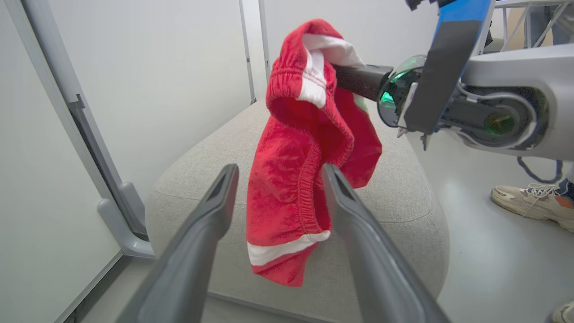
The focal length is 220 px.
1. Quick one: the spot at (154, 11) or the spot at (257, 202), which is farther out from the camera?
The spot at (154, 11).
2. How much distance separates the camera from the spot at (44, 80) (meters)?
Around 0.426 m.
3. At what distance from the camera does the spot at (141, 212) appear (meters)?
Around 0.671 m.
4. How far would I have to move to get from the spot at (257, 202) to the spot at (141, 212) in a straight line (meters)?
Around 0.627 m.
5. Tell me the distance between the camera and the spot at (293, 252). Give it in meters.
Around 0.216 m.
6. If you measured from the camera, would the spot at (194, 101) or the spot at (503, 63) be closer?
The spot at (503, 63).
